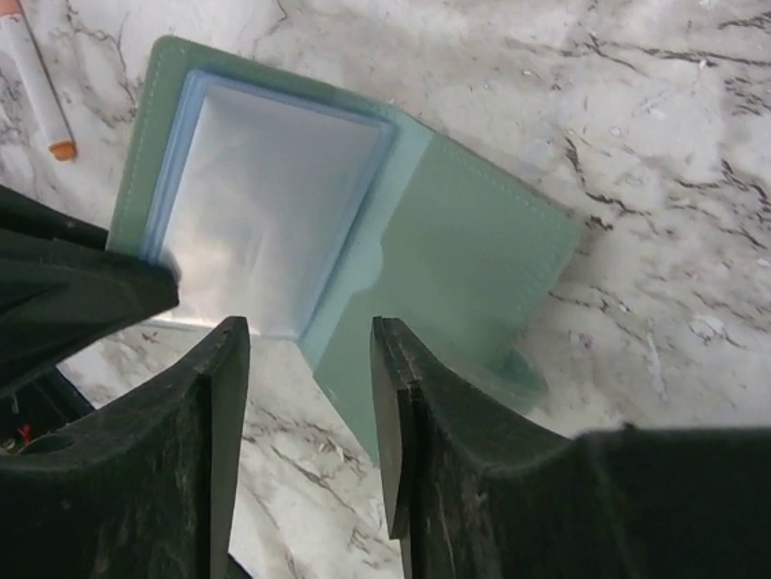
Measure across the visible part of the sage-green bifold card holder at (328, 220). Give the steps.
Actual size ≈ 13.0 cm
Opposite edges: (136, 124), (506, 357)
Size in the image = sqrt((506 - 136)^2 + (357 - 124)^2) = 437 px
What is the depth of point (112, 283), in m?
0.187
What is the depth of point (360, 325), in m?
0.212
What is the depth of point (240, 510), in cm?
28.6
